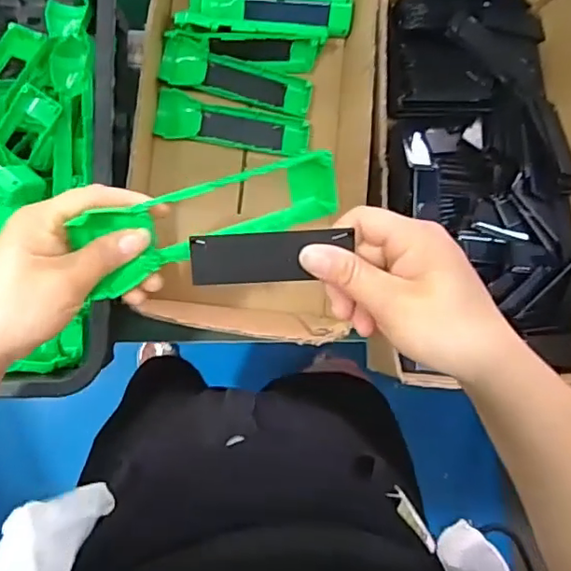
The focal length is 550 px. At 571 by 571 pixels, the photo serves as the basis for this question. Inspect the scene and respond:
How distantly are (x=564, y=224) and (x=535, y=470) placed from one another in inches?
13.92

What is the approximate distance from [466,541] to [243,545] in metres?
0.186

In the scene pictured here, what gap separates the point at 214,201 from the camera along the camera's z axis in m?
0.572

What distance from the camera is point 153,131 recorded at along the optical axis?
1.790ft

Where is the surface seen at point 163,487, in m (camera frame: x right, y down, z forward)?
(-0.088, 0.141, 0.400)

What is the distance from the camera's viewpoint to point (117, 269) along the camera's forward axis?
30.9 centimetres

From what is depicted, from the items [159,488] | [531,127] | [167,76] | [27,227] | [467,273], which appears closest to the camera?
[27,227]

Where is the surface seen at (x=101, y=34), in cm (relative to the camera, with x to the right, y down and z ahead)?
(-15.7, -21.4, 43.2)

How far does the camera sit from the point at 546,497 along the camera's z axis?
33.4 cm

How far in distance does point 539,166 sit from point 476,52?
141 mm

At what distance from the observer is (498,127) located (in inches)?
23.62

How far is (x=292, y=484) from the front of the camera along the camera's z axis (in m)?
0.402

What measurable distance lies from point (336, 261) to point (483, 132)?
1.239 feet

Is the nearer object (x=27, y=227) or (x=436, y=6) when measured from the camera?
(x=27, y=227)

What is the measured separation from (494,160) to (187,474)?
43.5cm

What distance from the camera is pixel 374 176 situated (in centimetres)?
54.8

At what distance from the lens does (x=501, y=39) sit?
60.3 centimetres

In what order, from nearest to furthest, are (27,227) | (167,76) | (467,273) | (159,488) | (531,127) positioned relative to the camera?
1. (27,227)
2. (467,273)
3. (159,488)
4. (167,76)
5. (531,127)

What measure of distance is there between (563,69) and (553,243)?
19.6 cm

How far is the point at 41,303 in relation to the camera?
0.909 feet

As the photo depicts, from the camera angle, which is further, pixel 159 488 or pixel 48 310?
pixel 159 488

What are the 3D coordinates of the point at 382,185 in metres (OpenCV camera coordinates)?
(0.093, -0.100, 0.546)

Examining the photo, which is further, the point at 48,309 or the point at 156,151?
the point at 156,151
